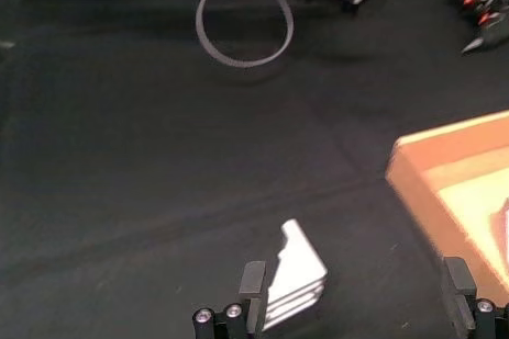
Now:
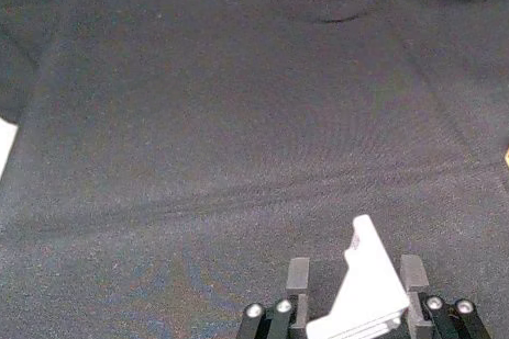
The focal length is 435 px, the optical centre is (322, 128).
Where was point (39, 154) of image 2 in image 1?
[14, 210]
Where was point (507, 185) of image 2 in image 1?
[390, 194]
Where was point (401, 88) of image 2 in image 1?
[308, 131]
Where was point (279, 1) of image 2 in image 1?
[205, 70]
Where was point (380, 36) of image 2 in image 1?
[289, 93]
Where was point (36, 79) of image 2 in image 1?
out of view
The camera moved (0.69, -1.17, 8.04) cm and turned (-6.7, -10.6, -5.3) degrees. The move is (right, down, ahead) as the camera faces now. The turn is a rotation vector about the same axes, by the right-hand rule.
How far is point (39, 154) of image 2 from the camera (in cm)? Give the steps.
Match in image 1: (14, 210)
Lens distortion: small
With the camera's turn undone = (14, 210) rotated by (6.7, 10.6, 5.3) degrees = (121, 131)
Parallax in x = 121 - 39 = 82 px
Pixels from centre = 121 - 322 = -201 px
Depth = (focal length · move right - pixels from centre · move ahead) / parallax = (435 · 0.69 - (-201) · 8.04) / 82 = (300.15 - (-1616.04)) / 82 = 1916.19 / 82 = 23.4 cm
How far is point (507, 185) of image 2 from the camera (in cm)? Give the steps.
Match in image 1: (390, 194)
Lens distortion: small
With the camera's turn undone = (390, 194) rotated by (6.7, 10.6, 5.3) degrees = (470, 154)
Parallax in x = 470 - 507 = -37 px
Pixels from centre = 470 - 322 = 148 px
Depth = (focal length · move right - pixels from centre · move ahead) / parallax = (435 · 0.69 - 148 · 8.04) / (-37) = (300.15 - 1189.92) / (-37) = -889.77 / (-37) = 24.0 cm
